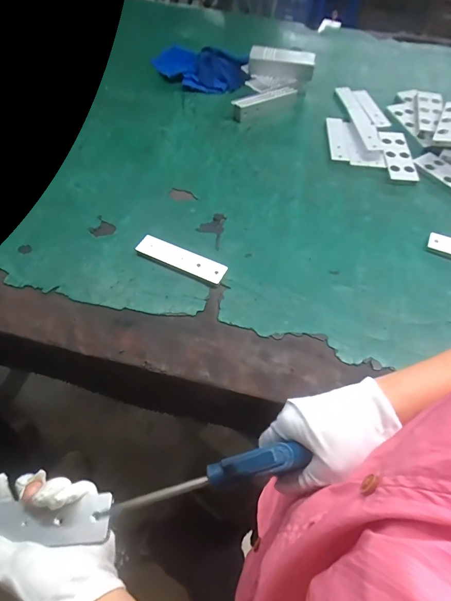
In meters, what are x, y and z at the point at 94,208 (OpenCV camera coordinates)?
(-0.241, -0.169, 0.649)

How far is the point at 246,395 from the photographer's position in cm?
47.2

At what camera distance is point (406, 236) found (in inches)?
24.37

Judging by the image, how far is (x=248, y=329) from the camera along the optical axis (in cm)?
51.9

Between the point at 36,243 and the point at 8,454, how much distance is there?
1.382 feet

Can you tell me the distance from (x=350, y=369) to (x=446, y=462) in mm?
331

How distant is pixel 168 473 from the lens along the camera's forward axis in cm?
107.1

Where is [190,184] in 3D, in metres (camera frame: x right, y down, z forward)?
(-0.068, -0.224, 0.681)

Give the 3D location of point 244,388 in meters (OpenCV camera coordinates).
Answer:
(0.025, 0.119, 0.472)

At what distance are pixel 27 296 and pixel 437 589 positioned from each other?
56.4 centimetres

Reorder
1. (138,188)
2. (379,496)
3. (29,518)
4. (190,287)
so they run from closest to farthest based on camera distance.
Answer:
1. (379,496)
2. (29,518)
3. (190,287)
4. (138,188)

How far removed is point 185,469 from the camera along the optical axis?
3.560ft

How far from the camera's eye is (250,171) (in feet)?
2.303

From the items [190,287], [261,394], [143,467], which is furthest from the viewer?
[143,467]

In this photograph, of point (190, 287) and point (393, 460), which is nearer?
point (393, 460)

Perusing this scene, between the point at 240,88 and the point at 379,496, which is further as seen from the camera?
the point at 240,88

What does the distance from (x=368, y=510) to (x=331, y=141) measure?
76.9cm

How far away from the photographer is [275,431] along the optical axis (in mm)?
302

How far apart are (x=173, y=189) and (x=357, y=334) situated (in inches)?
16.80

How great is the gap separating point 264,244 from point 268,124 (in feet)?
1.194

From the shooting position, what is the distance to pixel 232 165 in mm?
711

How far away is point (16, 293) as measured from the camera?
0.537 metres

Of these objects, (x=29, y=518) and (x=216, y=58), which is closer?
(x=29, y=518)
